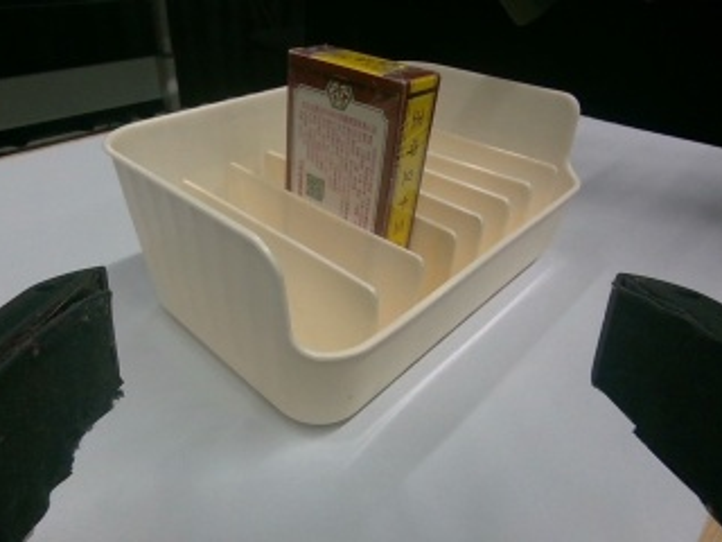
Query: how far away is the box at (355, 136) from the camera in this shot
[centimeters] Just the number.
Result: 20
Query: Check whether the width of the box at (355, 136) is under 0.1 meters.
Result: yes
